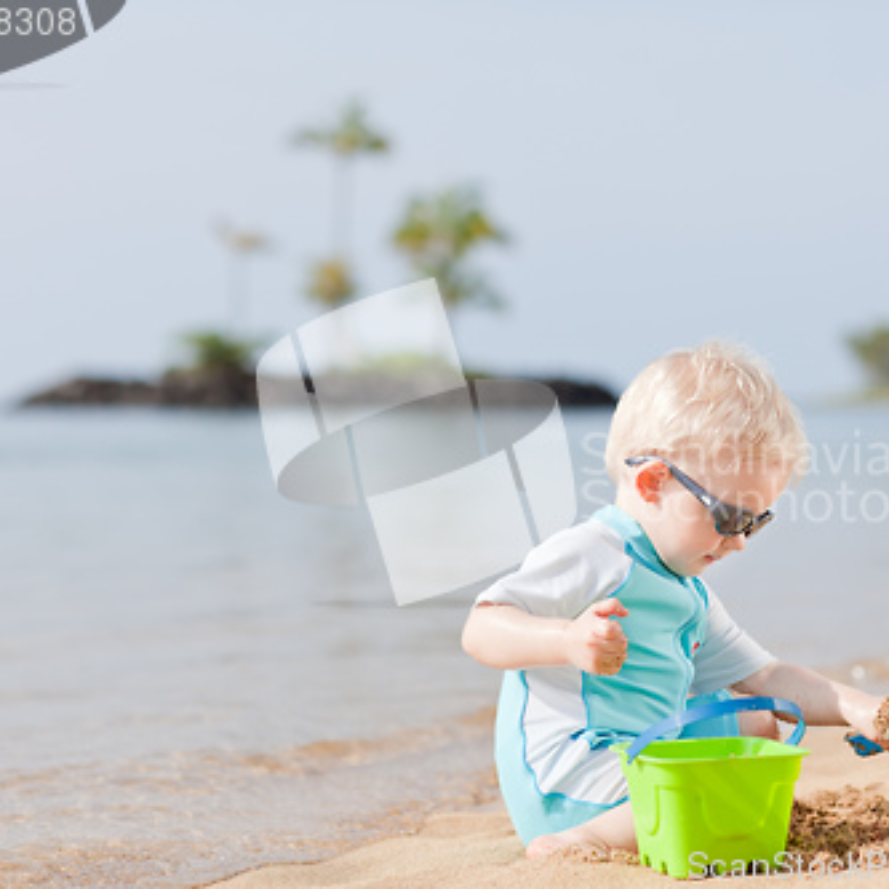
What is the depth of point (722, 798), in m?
2.230
